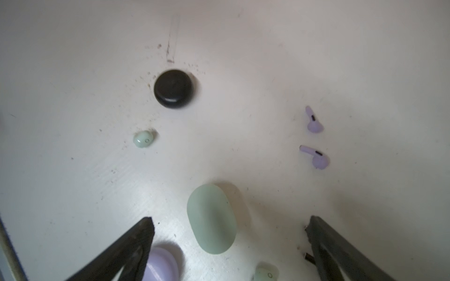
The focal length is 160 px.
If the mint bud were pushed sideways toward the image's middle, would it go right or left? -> right
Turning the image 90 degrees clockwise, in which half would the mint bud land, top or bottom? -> top
